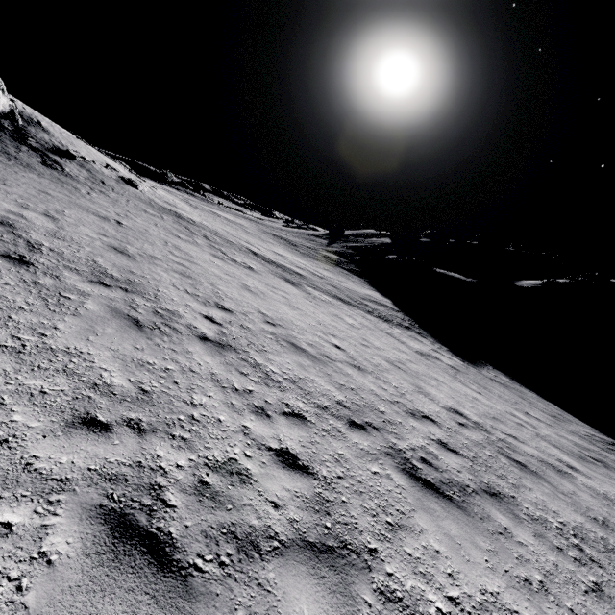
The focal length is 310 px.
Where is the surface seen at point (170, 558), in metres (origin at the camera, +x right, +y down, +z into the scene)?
(-1.08, 1.99, 2.43)

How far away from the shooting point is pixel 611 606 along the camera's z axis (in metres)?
4.21

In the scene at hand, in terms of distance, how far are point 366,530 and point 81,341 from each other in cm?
452

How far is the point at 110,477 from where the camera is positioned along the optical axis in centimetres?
281

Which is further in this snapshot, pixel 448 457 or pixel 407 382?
pixel 407 382

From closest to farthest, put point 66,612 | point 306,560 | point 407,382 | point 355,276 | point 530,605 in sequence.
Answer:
1. point 66,612
2. point 306,560
3. point 530,605
4. point 407,382
5. point 355,276

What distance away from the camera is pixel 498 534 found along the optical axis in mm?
4574

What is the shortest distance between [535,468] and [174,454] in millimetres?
8590

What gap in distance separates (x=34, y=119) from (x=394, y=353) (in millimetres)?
27885

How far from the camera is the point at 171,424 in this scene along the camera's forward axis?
3.72 meters

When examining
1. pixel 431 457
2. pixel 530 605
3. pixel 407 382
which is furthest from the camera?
pixel 407 382

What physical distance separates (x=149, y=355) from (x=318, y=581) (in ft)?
12.2

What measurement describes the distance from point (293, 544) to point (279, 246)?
32082mm

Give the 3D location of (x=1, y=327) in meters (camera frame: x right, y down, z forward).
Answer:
(-3.93, 0.25, 3.95)

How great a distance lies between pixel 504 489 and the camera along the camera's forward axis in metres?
5.94

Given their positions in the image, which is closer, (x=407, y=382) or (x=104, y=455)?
(x=104, y=455)

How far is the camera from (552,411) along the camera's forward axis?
14406 mm

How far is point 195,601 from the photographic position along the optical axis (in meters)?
2.25

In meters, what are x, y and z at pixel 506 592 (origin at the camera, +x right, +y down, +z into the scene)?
(2.36, 3.37, 3.64)

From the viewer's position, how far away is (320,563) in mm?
2945

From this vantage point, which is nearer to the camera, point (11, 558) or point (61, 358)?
point (11, 558)

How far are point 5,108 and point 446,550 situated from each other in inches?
1118

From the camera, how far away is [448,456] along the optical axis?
617 cm
